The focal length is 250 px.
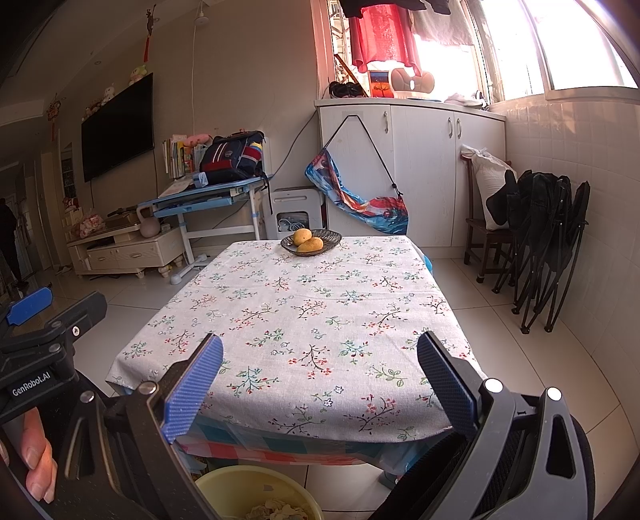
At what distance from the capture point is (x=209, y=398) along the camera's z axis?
23.0 centimetres

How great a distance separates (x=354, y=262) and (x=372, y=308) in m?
0.17

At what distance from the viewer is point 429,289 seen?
1.262 ft

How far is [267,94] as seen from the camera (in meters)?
1.32

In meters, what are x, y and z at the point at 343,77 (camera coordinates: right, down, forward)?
(0.169, -1.399, 1.399)

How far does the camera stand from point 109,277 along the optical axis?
1.67m

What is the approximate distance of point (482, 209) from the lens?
1215 millimetres

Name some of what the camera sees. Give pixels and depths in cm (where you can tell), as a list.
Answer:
- table [304, 312]: 37.0 cm
- yellow bin [260, 494]
- woven dish [329, 241]: 62.0 cm

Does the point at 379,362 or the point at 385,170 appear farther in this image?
the point at 385,170

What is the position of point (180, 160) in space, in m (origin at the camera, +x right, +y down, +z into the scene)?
(-0.974, -0.751, 1.396)

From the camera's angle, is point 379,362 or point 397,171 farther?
point 397,171

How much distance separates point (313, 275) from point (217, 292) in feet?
0.63

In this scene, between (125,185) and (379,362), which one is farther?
(125,185)

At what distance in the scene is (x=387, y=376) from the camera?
0.775ft

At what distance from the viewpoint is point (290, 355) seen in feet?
0.93

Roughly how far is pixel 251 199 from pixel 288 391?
1.36m

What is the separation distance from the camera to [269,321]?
0.35 m

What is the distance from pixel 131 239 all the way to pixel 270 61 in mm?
1653
